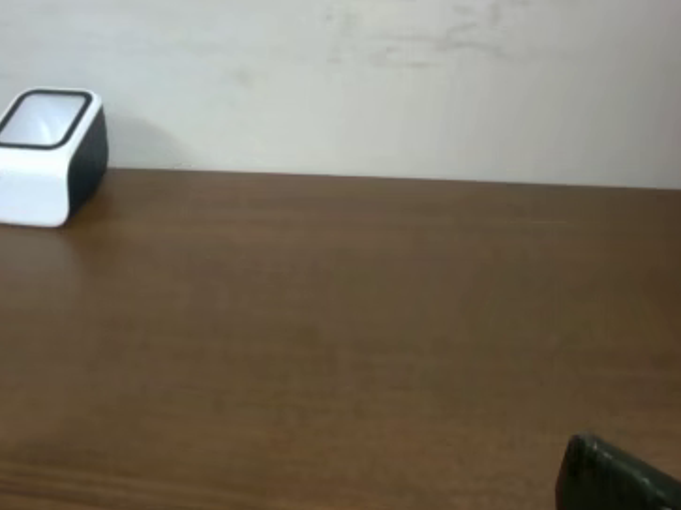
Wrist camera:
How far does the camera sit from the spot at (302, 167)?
63.2 cm

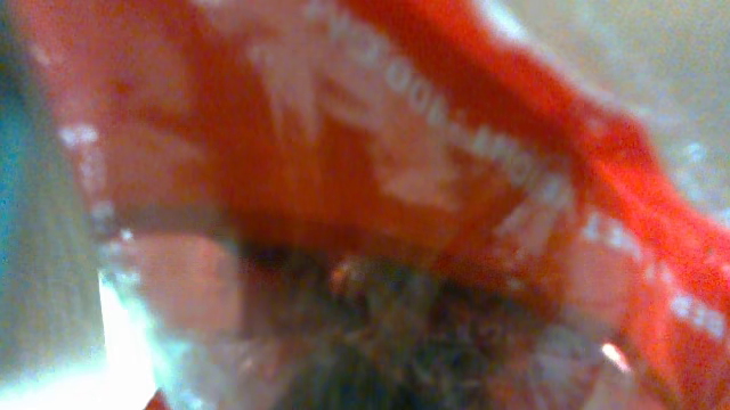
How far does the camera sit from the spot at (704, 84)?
16.3 cm

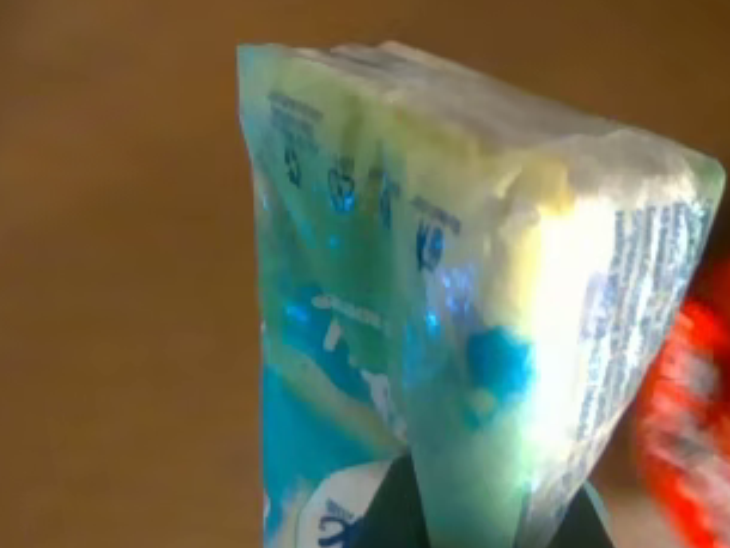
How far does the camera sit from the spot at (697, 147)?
30.9 cm

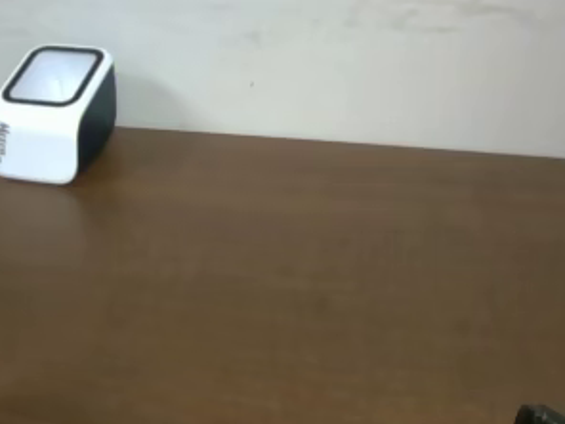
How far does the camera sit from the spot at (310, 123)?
62.9 cm

